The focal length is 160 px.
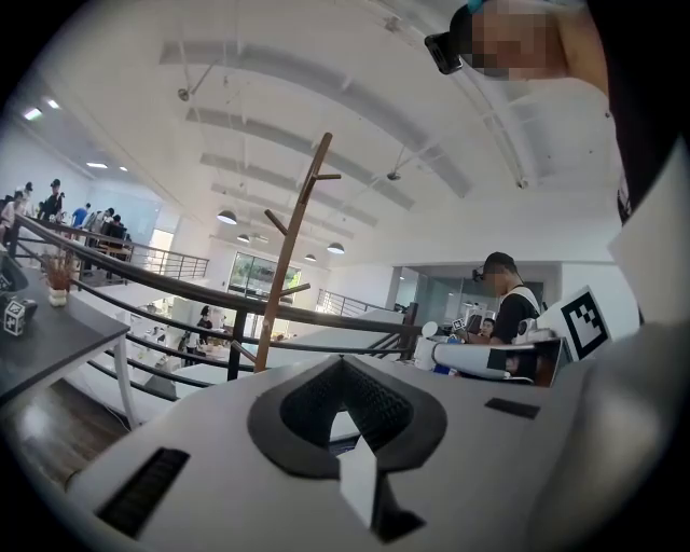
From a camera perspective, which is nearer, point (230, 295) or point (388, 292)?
point (230, 295)

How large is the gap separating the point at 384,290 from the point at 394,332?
3406 millimetres

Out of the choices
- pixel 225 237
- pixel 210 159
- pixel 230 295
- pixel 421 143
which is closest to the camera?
pixel 230 295

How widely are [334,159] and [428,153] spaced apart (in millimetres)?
1862

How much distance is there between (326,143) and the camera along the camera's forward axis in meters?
0.480

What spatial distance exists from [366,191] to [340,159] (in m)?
1.013

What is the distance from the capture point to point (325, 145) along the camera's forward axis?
1.572ft

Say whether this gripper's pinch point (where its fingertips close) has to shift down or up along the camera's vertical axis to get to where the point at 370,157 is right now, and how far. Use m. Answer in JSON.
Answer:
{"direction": "up", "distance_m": 2.403}

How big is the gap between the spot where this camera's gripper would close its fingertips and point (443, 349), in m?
0.113

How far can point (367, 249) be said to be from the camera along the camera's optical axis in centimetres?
535.1

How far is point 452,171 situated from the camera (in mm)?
2315

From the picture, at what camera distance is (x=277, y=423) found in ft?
0.146

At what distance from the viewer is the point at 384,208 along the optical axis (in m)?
4.168

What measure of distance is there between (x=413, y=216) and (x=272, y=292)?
448.8cm

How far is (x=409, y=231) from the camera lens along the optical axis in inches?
161.18

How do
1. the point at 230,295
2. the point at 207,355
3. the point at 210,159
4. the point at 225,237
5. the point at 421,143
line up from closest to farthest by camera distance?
the point at 230,295
the point at 421,143
the point at 210,159
the point at 207,355
the point at 225,237

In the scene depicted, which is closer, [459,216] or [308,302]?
[459,216]

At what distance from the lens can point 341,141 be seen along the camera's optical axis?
2.527 meters

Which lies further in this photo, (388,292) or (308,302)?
(308,302)

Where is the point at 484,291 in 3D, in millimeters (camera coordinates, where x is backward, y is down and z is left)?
(-3691, 415, -3996)

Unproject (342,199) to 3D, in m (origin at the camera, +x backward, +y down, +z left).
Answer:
(-4.314, -2.165, -0.010)

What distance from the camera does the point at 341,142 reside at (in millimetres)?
2556

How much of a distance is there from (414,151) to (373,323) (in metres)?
2.711

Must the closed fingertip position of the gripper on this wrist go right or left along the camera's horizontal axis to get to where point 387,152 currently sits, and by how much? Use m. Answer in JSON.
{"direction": "right", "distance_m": 0.831}

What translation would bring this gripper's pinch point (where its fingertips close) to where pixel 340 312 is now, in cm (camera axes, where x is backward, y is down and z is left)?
(-586.1, 126.6, 7.5)

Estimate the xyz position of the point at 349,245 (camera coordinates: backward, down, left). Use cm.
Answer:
(-611.6, -120.7, -30.1)

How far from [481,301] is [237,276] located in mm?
8558
